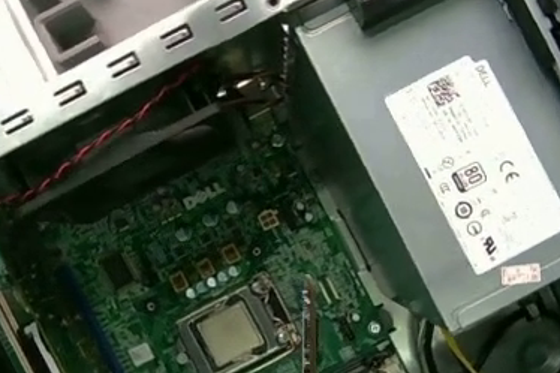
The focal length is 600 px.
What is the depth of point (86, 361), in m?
0.330
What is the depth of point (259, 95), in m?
0.333
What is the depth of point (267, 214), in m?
0.364
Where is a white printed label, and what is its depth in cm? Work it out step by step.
Position in the image: (458, 125)
Edge pixels: (431, 73), (525, 251)
Size in pixels = sqrt((525 - 431)**2 + (251 - 73)**2) = 201 px
Actual size ~ 7.8 cm
Depth = focal length * actual size / size in pixels = 600 * 7.8 / 201 = 23.3 cm
